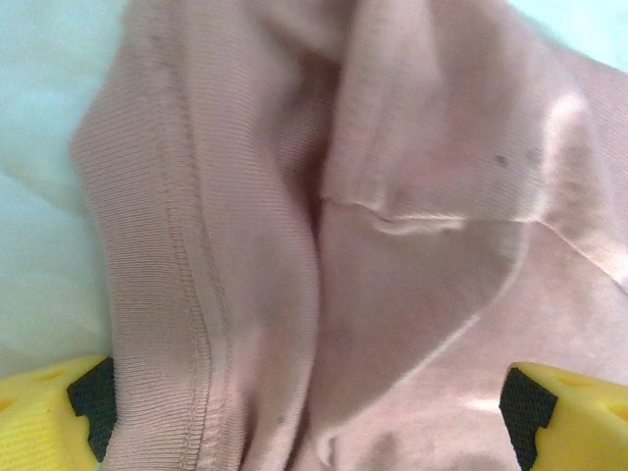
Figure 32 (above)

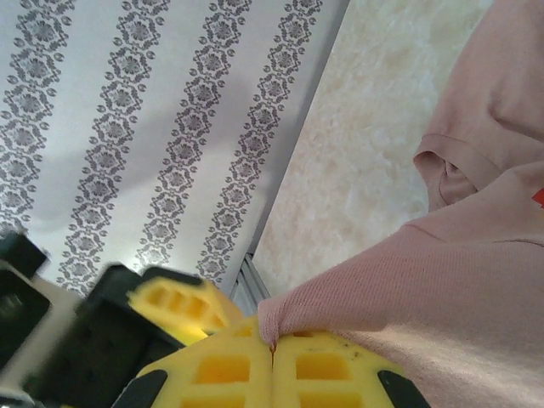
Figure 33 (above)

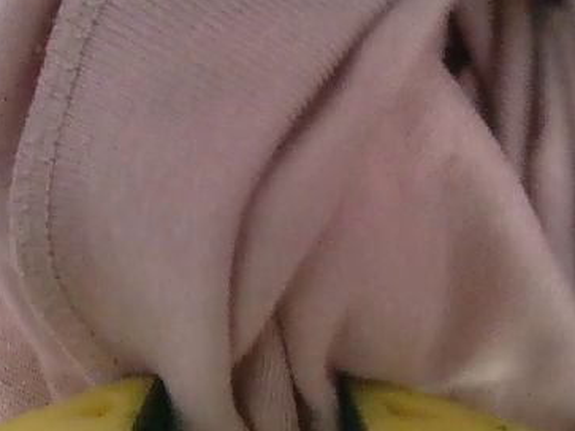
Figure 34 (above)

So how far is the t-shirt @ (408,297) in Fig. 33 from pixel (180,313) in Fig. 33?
11.7 cm

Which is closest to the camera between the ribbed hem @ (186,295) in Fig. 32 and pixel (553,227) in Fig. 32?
the ribbed hem @ (186,295) in Fig. 32

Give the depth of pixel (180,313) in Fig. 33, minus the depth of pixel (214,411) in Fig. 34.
8.5 cm

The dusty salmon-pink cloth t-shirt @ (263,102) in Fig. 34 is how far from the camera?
6.8 cm

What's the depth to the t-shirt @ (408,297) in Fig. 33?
9.0 cm

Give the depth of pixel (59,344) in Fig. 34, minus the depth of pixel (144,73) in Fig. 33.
-51.5 cm

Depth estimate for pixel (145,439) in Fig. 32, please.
9.5 cm

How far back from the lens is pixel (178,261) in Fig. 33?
74.0 cm

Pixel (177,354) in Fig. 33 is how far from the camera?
7.0 cm

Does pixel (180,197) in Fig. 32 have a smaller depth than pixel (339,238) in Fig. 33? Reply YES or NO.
YES

